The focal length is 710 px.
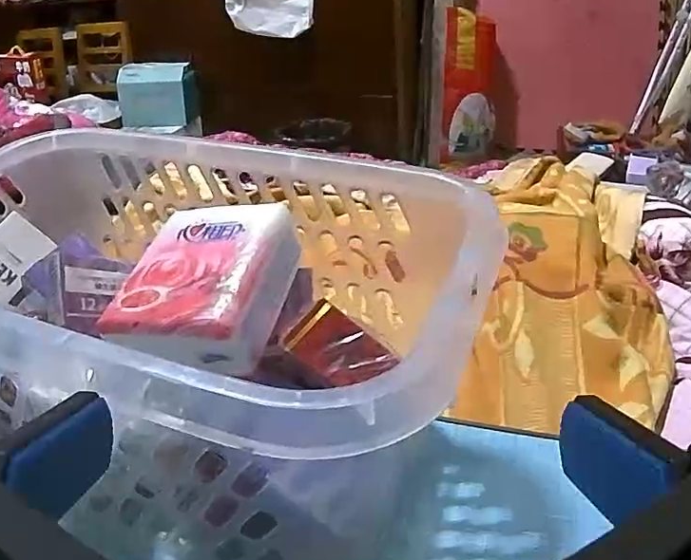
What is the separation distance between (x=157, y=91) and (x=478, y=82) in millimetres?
1204

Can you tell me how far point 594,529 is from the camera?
308 millimetres

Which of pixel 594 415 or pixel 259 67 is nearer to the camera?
pixel 594 415

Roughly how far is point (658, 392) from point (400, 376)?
655 mm

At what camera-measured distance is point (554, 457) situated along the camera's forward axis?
1.151 ft

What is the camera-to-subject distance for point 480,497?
1.082 ft

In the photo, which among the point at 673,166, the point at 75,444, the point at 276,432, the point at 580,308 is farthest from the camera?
the point at 673,166

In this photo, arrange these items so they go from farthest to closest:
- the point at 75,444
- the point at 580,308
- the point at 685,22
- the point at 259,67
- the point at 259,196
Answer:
the point at 259,67 > the point at 685,22 > the point at 580,308 > the point at 259,196 > the point at 75,444

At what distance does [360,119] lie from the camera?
2.511m

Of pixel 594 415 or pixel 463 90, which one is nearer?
pixel 594 415

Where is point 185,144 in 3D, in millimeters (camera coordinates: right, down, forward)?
(-90, -76, 388)

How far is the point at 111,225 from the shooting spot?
0.425 meters

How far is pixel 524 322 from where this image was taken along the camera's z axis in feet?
2.721

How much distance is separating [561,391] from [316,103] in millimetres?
1968

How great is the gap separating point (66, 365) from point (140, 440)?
0.046 m

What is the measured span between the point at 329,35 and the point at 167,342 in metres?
2.332

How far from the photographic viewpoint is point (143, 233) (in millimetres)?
419

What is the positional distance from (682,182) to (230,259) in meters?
1.216

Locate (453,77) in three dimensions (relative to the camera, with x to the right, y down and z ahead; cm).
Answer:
(39.7, -73.7, 249.6)

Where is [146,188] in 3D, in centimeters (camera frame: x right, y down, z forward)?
(-11.8, -5.4, 40.7)

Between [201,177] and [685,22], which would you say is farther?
[685,22]

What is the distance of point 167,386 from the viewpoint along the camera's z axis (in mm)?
206

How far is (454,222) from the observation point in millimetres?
337
